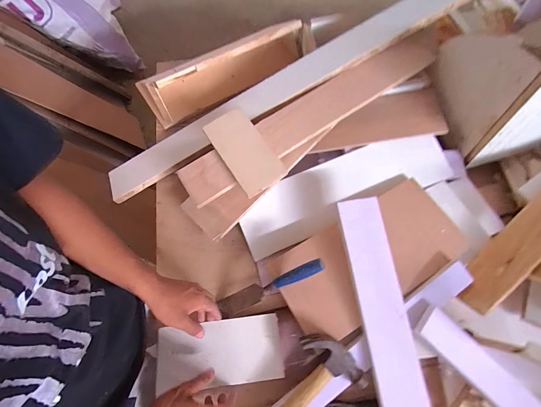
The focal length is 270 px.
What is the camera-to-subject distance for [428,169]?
0.648m

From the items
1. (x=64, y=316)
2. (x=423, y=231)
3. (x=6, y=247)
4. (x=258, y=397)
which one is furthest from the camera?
(x=423, y=231)

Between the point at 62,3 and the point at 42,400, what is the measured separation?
67.61 inches

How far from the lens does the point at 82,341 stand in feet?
1.086

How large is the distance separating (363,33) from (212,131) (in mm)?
423

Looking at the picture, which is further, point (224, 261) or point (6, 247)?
point (224, 261)

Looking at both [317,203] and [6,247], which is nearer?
[6,247]

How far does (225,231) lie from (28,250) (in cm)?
34.8

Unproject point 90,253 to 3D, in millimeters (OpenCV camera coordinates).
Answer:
(-264, 73, 396)

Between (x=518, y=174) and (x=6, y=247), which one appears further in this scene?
(x=518, y=174)

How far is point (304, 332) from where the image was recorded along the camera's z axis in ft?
1.665

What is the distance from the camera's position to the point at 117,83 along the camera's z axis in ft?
5.315

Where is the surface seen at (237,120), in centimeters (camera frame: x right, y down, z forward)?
(-7.3, -18.1, 58.9)

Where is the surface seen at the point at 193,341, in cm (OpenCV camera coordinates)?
(-15.0, 27.0, 53.0)

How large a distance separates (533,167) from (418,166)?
9.76 inches

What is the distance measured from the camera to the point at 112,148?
1.315m

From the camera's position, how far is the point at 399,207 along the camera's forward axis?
0.604 m

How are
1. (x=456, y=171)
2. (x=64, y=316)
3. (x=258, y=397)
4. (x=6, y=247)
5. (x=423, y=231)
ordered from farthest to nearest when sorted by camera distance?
(x=456, y=171), (x=423, y=231), (x=258, y=397), (x=64, y=316), (x=6, y=247)

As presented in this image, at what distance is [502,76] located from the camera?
1.632ft

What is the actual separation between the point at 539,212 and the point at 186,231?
0.732 meters

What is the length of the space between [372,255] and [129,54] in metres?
1.817

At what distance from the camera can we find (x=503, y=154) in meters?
0.643

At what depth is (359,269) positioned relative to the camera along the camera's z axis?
20.01 inches
